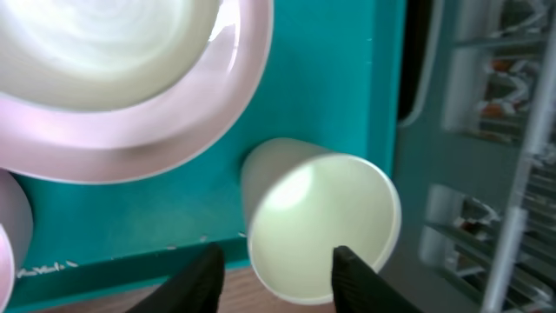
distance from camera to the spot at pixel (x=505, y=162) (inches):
5.8
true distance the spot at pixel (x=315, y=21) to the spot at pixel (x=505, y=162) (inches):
5.4
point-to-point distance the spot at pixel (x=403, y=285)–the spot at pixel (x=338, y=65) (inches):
6.9
